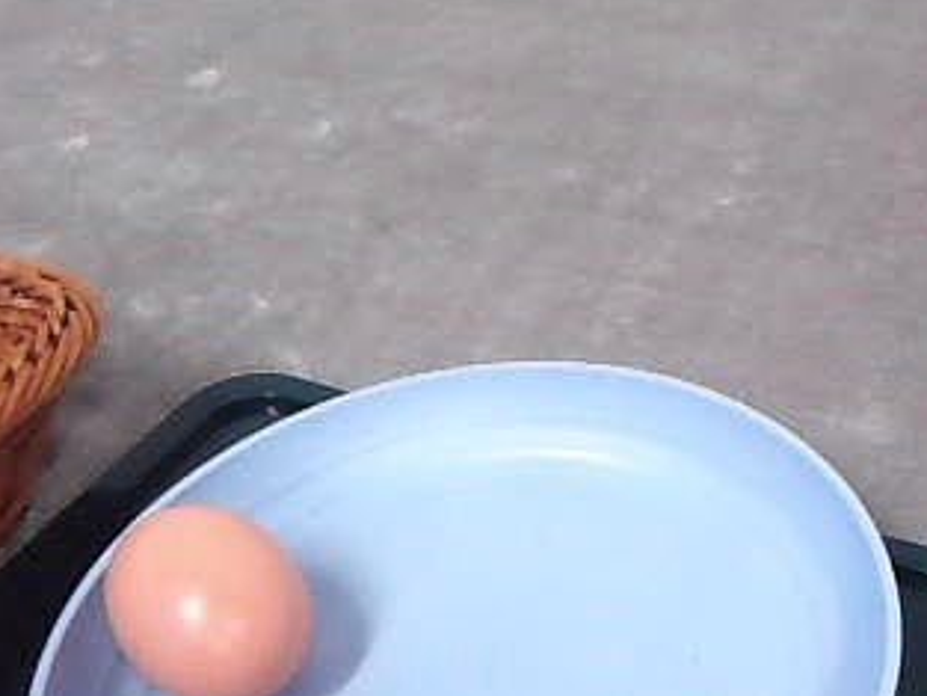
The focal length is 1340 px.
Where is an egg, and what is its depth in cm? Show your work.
Position in the image: (208, 599)
Edges: (112, 557), (306, 654)
Span in the image = √((306 - 112)² + (654 - 557)²) = 217 px
True span ≈ 4.9 cm
Distance = focal length × true span / span in the image = 1340 × 4.9 / 217 = 30.3 cm
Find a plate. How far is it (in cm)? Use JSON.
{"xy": [558, 558], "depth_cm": 35.6}
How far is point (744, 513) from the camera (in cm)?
35.3
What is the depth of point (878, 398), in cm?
41.6
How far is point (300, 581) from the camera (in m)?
0.323
